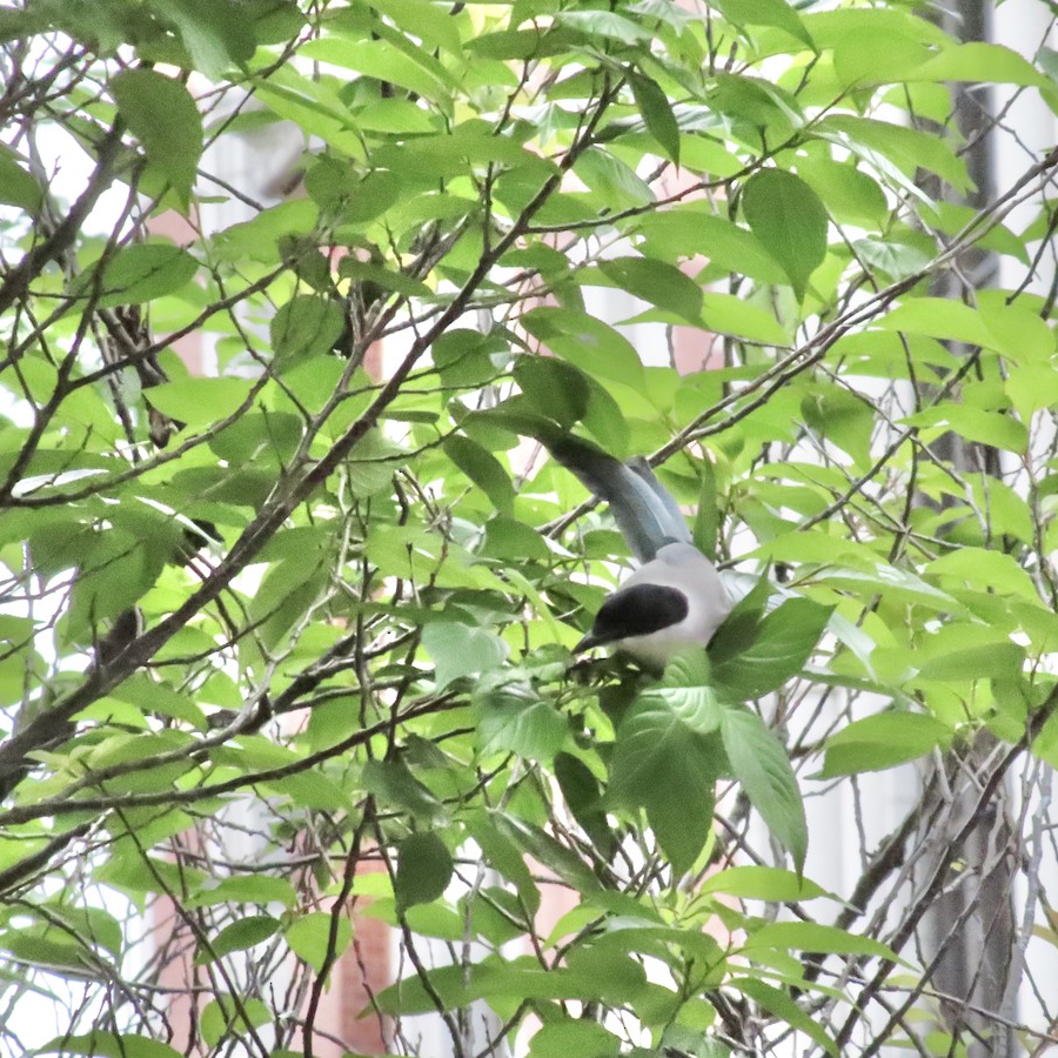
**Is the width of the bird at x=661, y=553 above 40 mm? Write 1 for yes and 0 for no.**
1

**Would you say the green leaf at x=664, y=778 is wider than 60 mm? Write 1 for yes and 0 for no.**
0

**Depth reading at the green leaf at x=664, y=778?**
923 mm

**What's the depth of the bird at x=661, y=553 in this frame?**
1064 mm

